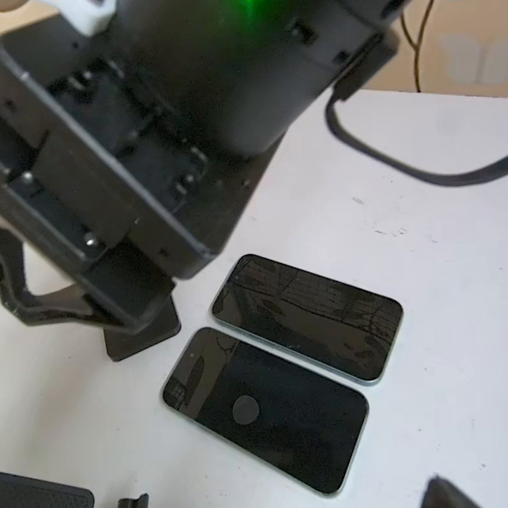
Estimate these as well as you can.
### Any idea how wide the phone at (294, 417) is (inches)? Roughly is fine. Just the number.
3

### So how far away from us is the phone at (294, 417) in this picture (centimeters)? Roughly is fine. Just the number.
31

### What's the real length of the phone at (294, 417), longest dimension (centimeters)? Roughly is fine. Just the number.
15

